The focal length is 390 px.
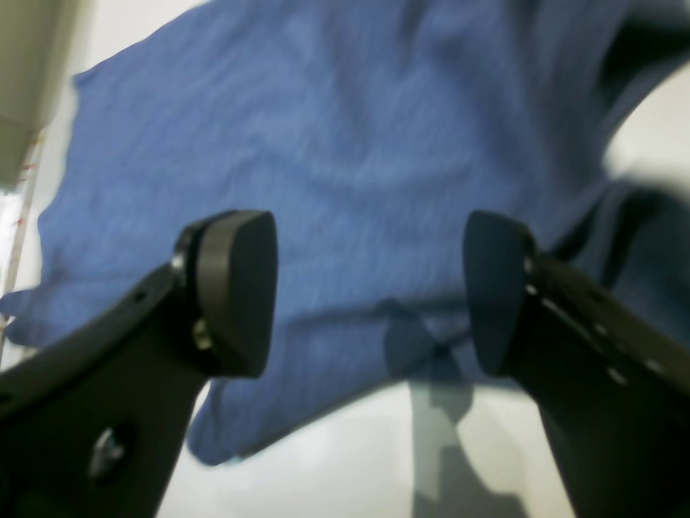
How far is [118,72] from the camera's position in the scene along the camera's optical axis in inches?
18.14

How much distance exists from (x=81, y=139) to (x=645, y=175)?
1.806 feet

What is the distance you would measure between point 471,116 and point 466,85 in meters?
0.02

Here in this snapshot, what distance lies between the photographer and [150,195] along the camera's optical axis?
37.5 cm

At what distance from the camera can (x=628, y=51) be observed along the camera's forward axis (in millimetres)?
160

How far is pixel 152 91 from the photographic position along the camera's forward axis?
409 millimetres

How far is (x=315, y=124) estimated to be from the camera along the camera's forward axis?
269 millimetres

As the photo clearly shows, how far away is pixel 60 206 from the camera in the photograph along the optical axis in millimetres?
481

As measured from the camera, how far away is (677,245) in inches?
5.48

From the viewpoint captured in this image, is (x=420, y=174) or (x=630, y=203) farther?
(x=420, y=174)

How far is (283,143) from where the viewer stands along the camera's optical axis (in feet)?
0.94

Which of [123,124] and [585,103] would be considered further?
[123,124]

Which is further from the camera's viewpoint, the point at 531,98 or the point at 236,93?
the point at 236,93

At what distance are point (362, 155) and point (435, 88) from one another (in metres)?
0.06

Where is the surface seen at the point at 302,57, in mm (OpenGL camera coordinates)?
(-29, 144, -287)

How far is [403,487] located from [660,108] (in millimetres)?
205

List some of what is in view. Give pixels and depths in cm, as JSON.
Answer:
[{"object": "t-shirt", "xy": [332, 143], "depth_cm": 25.7}]

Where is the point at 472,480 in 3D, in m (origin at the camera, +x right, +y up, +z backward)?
(0.057, -0.098, -0.168)
